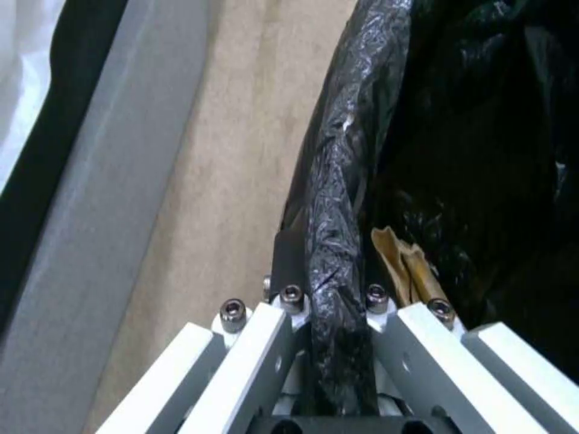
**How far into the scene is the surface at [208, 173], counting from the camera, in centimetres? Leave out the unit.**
56.1

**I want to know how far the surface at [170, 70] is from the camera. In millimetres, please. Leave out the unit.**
538

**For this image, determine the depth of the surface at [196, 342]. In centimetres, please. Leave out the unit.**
8.2

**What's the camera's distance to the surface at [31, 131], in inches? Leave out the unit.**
10.9

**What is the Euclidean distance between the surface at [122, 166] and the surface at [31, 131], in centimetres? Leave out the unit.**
16.6

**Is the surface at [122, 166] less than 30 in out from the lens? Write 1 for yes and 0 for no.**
1

